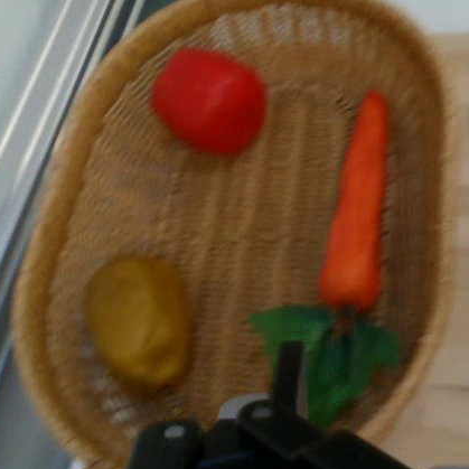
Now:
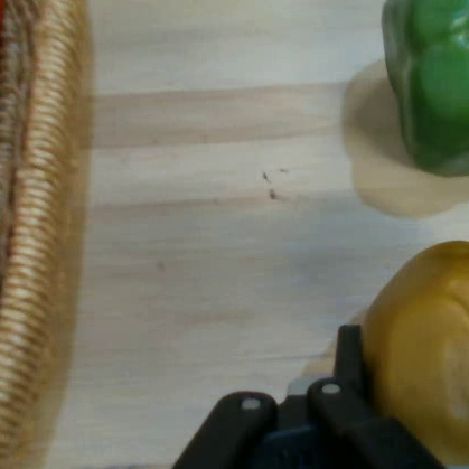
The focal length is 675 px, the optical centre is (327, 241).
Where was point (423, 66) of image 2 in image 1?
out of view
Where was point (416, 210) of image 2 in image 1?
out of view
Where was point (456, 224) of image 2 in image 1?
out of view
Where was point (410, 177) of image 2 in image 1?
out of view
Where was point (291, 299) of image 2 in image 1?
out of view
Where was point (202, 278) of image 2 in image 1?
out of view
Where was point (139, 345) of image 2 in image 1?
[467, 326]
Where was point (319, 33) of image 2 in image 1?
out of view
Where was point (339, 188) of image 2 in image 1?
out of view
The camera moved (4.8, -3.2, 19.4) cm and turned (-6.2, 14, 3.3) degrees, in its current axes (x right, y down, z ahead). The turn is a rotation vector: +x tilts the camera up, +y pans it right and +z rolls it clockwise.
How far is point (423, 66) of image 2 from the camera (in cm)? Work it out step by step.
Match in image 1: out of view, so can't triangulate
Depth by eye ≈ 19.4 cm
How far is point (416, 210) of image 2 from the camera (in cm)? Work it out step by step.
Match in image 1: out of view, so can't triangulate
Depth by eye ≈ 24.9 cm
